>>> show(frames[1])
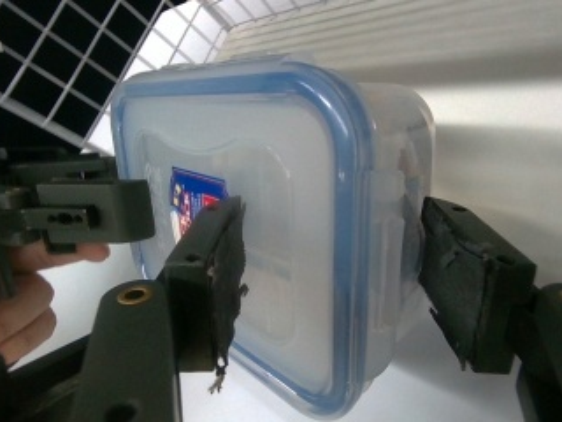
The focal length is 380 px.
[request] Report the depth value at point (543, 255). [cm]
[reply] 12.1 centimeters
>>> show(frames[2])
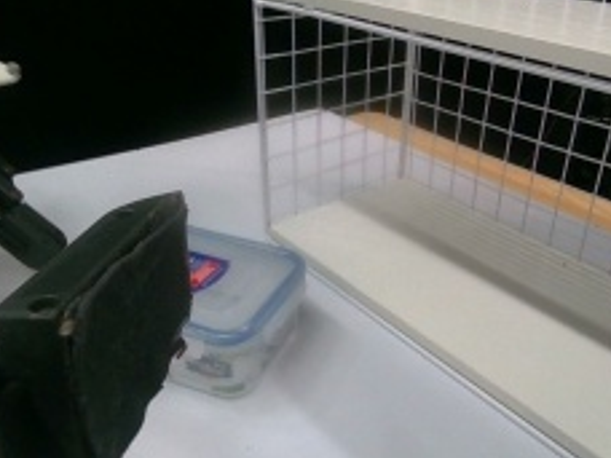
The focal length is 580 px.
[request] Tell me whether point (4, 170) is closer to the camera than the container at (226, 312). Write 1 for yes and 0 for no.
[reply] 0
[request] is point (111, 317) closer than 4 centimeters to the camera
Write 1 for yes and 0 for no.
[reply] 0
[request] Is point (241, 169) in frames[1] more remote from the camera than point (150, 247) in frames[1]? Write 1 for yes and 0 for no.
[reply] 0
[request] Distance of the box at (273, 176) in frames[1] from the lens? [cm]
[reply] 8.9 centimeters
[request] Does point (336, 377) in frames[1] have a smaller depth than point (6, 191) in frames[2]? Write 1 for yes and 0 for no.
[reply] 1
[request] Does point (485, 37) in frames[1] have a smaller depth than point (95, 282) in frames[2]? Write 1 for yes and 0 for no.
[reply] 0
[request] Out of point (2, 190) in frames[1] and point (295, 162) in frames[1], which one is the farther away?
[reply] Point (2, 190) in frames[1]
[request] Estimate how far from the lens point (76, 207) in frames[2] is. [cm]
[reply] 52.6 centimeters
